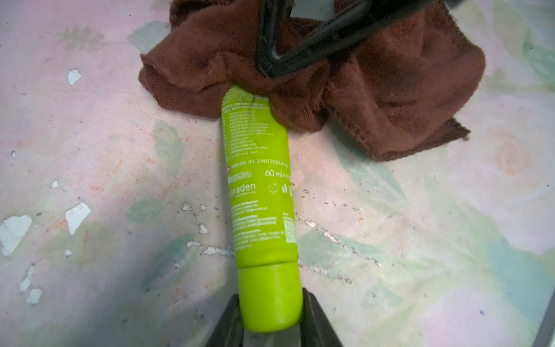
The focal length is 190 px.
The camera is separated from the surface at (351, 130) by 11 cm.
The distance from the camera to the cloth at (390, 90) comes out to 12 cm.
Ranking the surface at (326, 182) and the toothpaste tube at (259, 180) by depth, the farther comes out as the surface at (326, 182).
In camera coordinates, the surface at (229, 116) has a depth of 10 cm.
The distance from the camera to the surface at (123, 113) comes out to 12 cm.
